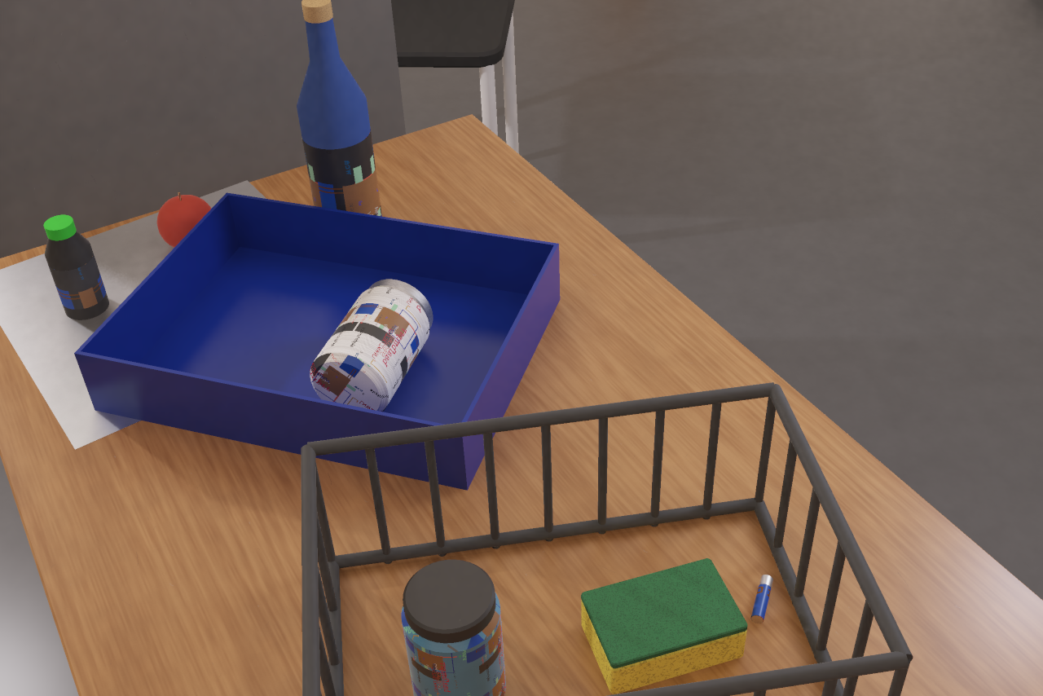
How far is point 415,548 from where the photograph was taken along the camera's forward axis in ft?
3.29

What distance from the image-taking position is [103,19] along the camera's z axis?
61.89 inches

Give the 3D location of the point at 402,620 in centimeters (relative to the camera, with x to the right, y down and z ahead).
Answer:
(-8.5, 19.6, 83.7)

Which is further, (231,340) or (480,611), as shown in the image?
(231,340)

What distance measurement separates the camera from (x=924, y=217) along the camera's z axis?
2481mm

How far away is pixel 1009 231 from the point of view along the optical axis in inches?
95.59

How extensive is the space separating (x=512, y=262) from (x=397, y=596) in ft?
1.41

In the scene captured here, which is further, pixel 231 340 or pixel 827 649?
pixel 231 340

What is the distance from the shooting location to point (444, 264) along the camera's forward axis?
1.30 metres

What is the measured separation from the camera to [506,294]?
1.29m

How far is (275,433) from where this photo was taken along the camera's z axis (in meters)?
1.11

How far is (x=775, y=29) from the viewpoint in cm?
321.6

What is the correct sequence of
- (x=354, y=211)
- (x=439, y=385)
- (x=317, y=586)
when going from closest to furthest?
(x=317, y=586) → (x=439, y=385) → (x=354, y=211)

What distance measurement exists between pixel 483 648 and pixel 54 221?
0.72m

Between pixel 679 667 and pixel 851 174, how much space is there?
194.1 centimetres

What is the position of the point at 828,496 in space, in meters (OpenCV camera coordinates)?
(0.224, 0.108, 0.849)

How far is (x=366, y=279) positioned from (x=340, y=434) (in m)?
0.29
